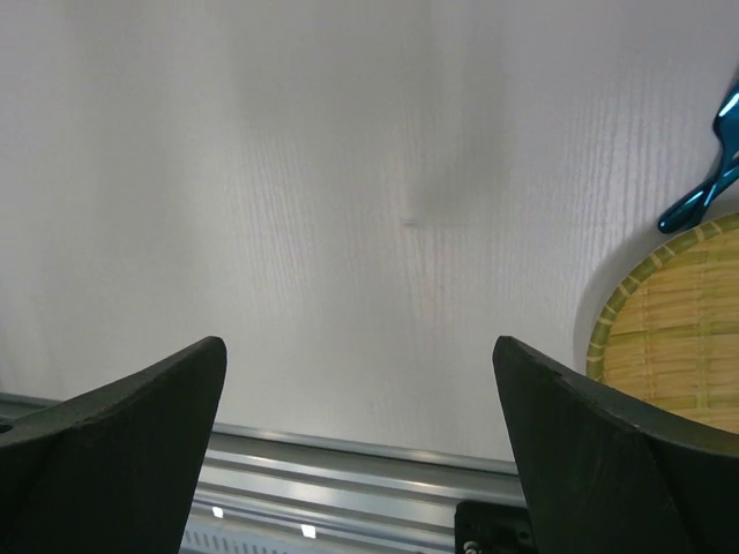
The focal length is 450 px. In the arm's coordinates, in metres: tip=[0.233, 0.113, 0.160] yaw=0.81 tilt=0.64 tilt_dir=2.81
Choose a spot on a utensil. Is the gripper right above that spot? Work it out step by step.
Utensil: at (686, 212)
Spot straight below the gripper: (432, 247)
Offset right in the image ≈ 0.135 m
Offset up in the image ≈ 0.029 m
Image right, in the arm's axes = (cos(yaw), sin(yaw)) = (cos(0.81), sin(0.81)) = (0.689, 0.724)
Image up, in the arm's axes = (-sin(yaw), cos(yaw)) = (-0.724, 0.689)
Move = offset right * image right + offset up * image up = 0.135 * (0.689, 0.724) + 0.029 * (-0.724, 0.689) = (0.072, 0.118) m
Target = tip + move = (0.233, 0.113) + (0.072, 0.118) = (0.305, 0.231) m
Length of the move = sqrt(0.072^2 + 0.118^2) = 0.138 m
Lined up (within 0.02 m)? 0.138 >= 0.02, so no
